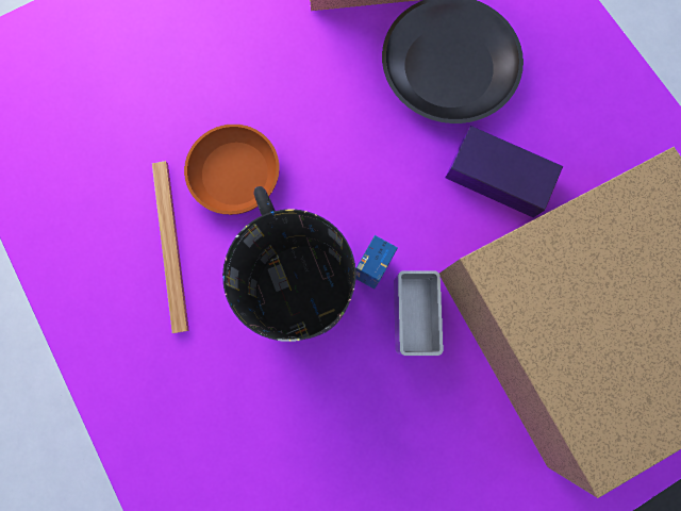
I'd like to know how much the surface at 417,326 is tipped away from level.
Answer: Around 0 degrees.
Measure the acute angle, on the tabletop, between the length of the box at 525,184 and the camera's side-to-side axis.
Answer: Around 26 degrees.
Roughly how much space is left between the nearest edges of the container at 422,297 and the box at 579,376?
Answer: Around 0.9 cm.
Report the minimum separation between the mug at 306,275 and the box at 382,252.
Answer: Around 0.4 cm.
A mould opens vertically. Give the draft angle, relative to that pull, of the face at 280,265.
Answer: Around 90 degrees.
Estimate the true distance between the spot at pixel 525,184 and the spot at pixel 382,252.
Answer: Around 16.6 cm.
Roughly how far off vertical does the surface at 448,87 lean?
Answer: Around 90 degrees.
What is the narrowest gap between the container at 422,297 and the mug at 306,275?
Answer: Around 4.3 cm.
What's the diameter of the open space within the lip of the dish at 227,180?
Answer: Around 9.0 cm.
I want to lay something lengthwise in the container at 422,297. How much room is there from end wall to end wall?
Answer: Around 7.1 cm.
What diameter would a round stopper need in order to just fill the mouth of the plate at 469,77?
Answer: Around 14.0 cm.
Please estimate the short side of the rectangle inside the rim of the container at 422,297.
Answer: Around 3.3 cm.
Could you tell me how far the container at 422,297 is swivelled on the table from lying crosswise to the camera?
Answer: Around 90 degrees.
